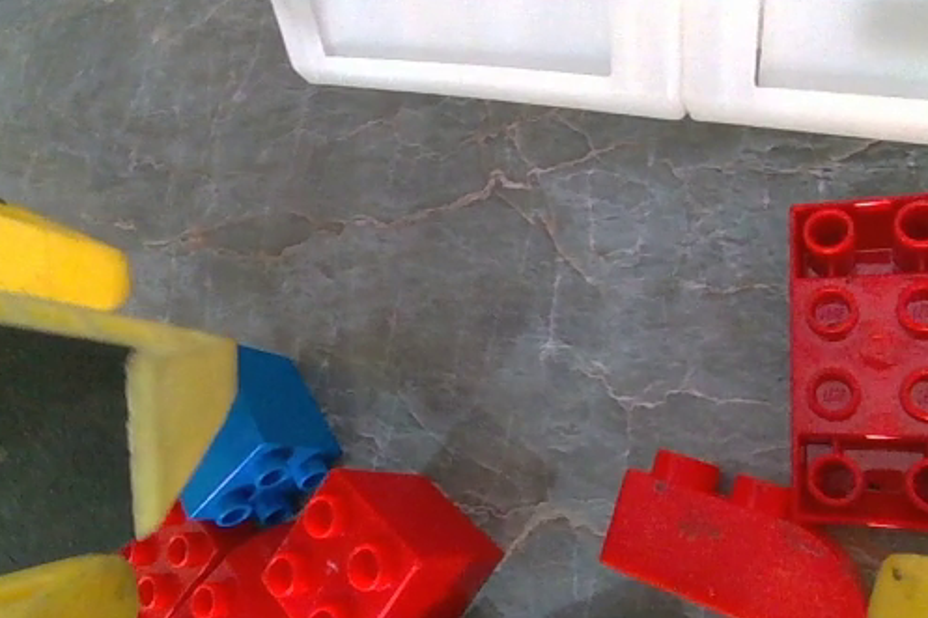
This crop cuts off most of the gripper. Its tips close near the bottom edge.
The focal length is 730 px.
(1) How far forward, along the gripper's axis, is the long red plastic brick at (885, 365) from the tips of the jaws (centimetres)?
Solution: 4.8 centimetres
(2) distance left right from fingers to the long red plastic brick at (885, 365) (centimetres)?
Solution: 7.1 centimetres to the right
